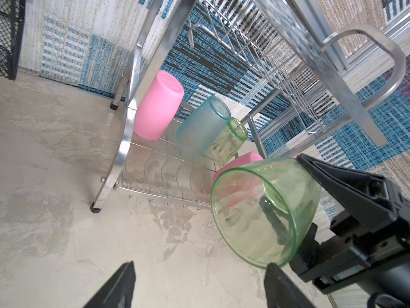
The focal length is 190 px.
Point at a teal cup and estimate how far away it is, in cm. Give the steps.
Position in the image: (200, 126)
Opposite edges: (182, 152), (223, 101)
Apparent span = √((223 − 182)² + (152 − 101)²) = 65 px
Actual span ≈ 12.9 cm
Depth = focal length × actual span ÷ apparent span = 190 × 12.9 ÷ 65 = 37.7 cm
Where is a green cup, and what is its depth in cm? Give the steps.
Position in the image: (228, 141)
Opposite edges: (214, 161), (241, 124)
Apparent span = √((241 − 214)² + (161 − 124)²) = 46 px
Actual span ≈ 10.5 cm
Depth = focal length × actual span ÷ apparent span = 190 × 10.5 ÷ 46 = 43.4 cm
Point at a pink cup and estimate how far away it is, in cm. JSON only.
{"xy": [158, 104], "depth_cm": 32.2}
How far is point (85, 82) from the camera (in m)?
0.42
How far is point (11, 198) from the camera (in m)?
0.25
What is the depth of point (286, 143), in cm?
78.5
